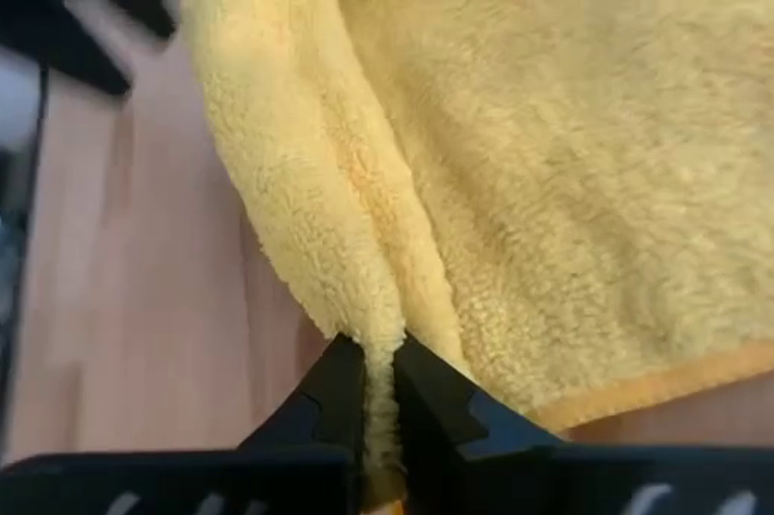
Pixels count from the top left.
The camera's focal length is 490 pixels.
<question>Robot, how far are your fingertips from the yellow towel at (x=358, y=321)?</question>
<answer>1 centimeter, roughly.</answer>
